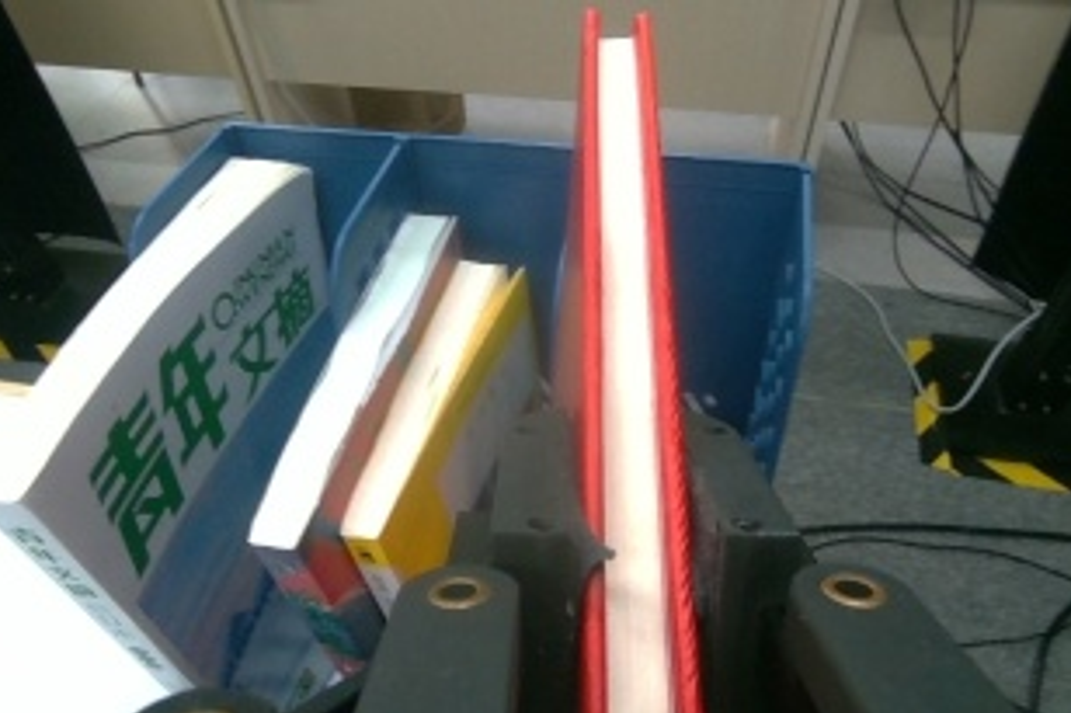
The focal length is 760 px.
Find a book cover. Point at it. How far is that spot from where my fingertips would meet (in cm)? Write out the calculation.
Where the fingertips would meet: pixel (604, 461), depth ≈ 11.2 cm
Book cover: pixel (123, 485), depth ≈ 26.2 cm
Ahead = object depth − fingertip depth = 26.2 − 11.2 = 15.0 cm
Right of the fingertips ≈ -15.5 cm
Down from the fingertips ≈ 1.7 cm
Distance = √(ahead² + right² + down²) = √(15.0² + (-15.5)² + 1.7²) = 21.6 cm
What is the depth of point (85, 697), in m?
0.446
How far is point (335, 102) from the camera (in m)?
1.745
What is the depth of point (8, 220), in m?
1.505
